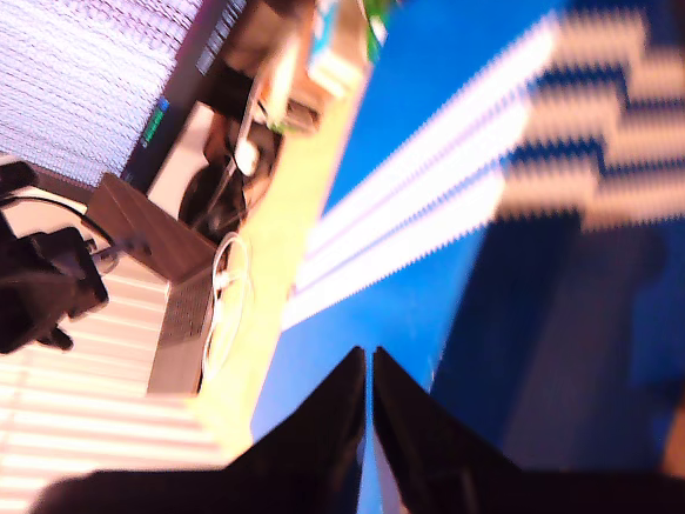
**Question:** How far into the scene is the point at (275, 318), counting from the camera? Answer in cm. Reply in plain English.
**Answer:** The camera is separated from the point at (275, 318) by 65 cm.

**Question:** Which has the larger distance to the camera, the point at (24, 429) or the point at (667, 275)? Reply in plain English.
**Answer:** In this photo, of the point at (24, 429) and the point at (667, 275), the more distant one is the point at (24, 429).

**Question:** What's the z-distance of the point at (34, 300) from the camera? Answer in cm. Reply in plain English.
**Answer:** Looking through the camera, the point at (34, 300) is about 34 cm away.

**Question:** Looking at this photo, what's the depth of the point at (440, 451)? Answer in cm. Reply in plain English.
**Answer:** Along the camera's viewing axis, the point at (440, 451) is 8 cm out.

